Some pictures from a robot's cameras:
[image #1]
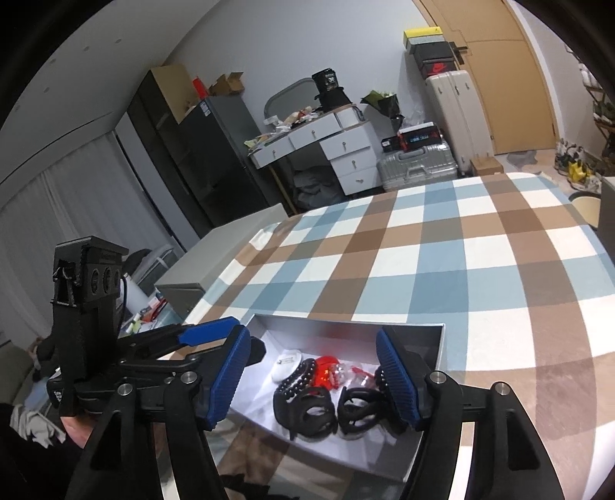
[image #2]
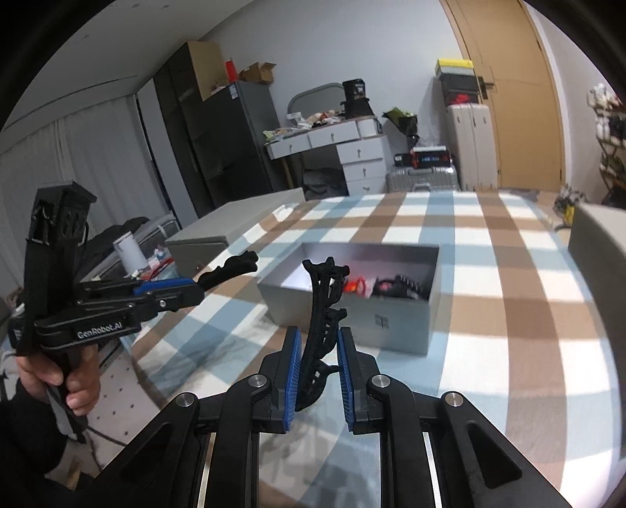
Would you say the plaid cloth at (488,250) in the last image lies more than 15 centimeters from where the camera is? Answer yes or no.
Yes
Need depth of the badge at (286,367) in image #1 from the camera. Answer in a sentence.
The range from the camera to the badge at (286,367) in image #1 is 23.1 centimeters.
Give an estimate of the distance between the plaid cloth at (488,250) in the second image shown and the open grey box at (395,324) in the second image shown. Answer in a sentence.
The plaid cloth at (488,250) in the second image shown and the open grey box at (395,324) in the second image shown sit about 23.0 centimeters from each other.
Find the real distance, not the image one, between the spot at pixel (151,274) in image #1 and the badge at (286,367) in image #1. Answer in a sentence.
The estimated distance from the badge at (286,367) in image #1 to the spot at pixel (151,274) in image #1 is 165.2 centimeters.
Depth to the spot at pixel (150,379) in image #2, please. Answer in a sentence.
The range from the camera to the spot at pixel (150,379) in image #2 is 24.2 centimeters.
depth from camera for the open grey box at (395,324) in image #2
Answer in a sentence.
The estimated depth of the open grey box at (395,324) in image #2 from the camera is 19.0 centimeters.
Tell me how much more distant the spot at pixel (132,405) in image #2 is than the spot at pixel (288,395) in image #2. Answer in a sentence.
The depth gap between the spot at pixel (288,395) in image #2 and the farther spot at pixel (132,405) in image #2 is 62.3 centimeters.
